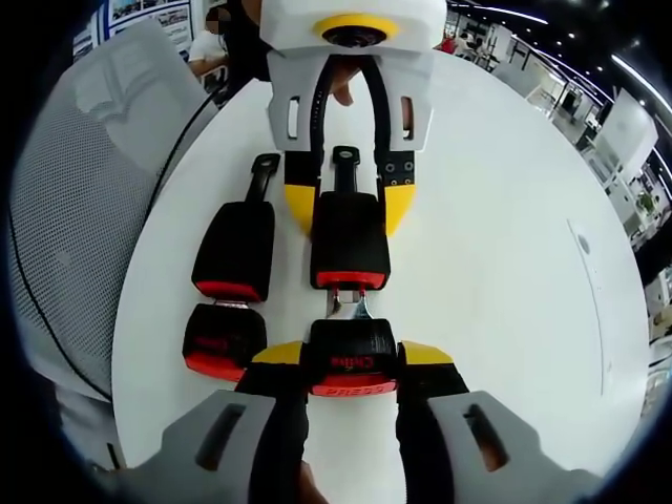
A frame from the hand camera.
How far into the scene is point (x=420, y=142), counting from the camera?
120 millimeters
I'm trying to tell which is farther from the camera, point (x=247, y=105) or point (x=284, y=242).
point (x=247, y=105)
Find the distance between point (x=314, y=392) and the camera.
109 millimeters
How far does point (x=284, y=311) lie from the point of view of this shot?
148 millimeters
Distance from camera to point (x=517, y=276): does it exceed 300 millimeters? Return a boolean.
false
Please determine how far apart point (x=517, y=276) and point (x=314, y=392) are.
210 millimeters
